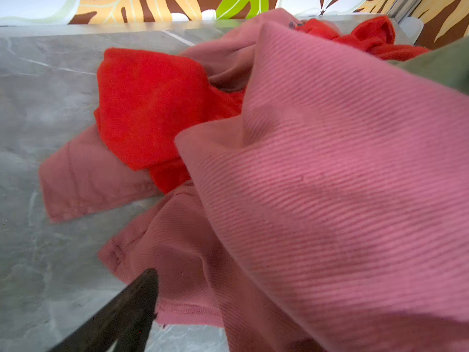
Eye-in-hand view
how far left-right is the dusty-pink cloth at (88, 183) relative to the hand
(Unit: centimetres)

left: 14.8 centimetres

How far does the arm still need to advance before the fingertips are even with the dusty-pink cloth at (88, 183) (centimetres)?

9.6 centimetres

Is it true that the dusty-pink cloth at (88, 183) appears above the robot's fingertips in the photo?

yes

